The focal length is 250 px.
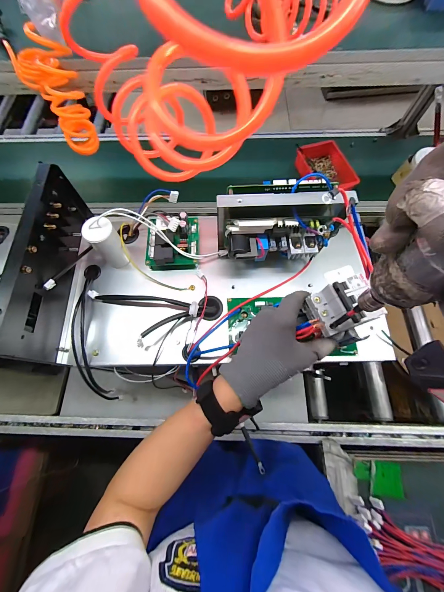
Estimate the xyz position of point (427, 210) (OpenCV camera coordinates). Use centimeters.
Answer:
(9.4, -4.0, 11.9)

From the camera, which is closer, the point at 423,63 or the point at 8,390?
the point at 423,63

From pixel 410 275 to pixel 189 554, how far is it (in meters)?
0.290

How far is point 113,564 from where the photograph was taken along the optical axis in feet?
0.718

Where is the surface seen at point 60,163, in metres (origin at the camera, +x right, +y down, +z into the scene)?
(-0.825, -0.683, 1.247)

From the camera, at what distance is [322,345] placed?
1.027 feet

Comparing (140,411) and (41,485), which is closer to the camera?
(140,411)

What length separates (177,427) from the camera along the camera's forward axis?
301 mm

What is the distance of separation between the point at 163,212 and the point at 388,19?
0.648 meters

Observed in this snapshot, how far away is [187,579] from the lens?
0.686ft

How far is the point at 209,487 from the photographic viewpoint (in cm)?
39.0

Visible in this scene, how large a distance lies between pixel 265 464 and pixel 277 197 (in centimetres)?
44.0

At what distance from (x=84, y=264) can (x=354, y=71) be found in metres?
0.647

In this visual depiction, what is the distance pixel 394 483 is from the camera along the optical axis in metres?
0.540

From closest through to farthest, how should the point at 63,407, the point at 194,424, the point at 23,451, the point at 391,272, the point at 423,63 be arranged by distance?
the point at 391,272 → the point at 194,424 → the point at 423,63 → the point at 63,407 → the point at 23,451

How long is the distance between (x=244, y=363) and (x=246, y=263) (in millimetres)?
210

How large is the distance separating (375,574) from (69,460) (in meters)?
1.174

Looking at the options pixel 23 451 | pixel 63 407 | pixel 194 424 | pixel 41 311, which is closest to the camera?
pixel 194 424

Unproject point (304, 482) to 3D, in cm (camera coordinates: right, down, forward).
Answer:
(13.5, 30.5, 43.6)

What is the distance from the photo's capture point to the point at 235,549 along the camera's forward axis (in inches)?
9.05

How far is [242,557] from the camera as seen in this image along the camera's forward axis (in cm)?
22.1

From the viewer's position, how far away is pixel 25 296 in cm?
31.8

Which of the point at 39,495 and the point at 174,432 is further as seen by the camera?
the point at 39,495
